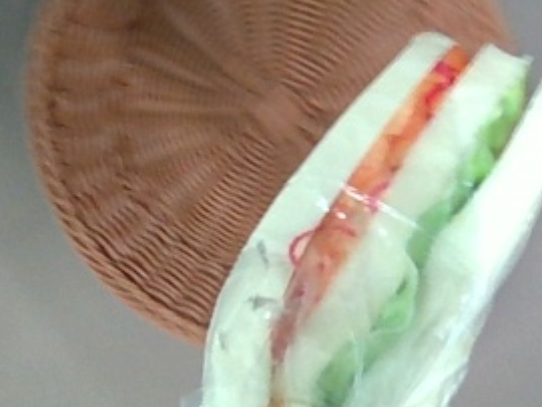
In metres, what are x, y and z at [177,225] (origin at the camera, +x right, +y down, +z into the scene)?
(-0.058, 0.014, 0.525)

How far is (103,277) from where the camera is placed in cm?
50.3

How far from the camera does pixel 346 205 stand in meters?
0.157

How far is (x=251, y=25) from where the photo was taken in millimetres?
485

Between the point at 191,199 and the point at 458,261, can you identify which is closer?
the point at 458,261

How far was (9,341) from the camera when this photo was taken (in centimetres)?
60.6

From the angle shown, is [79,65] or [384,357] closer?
[384,357]

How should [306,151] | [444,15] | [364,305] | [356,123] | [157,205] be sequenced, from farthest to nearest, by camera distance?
[157,205] → [306,151] → [444,15] → [356,123] → [364,305]

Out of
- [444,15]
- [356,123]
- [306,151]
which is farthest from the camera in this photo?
[306,151]

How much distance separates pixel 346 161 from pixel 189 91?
353mm

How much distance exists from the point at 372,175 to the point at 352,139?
0.47 inches

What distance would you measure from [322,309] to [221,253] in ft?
1.237

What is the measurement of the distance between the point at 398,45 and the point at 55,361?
13.32 inches

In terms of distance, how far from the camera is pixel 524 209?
16.5cm

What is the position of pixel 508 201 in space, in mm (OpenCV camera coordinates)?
(52, 0, 164)

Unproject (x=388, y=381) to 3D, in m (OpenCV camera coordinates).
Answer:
(0.023, 0.035, 0.151)

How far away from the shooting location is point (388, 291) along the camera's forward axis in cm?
14.9

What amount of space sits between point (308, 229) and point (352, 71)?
330 millimetres

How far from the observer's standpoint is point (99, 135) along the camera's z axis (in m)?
0.514

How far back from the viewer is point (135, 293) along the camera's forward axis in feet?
1.647

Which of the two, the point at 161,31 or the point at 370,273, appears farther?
the point at 161,31

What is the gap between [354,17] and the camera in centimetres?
46.2

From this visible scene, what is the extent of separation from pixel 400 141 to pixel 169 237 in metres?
0.371
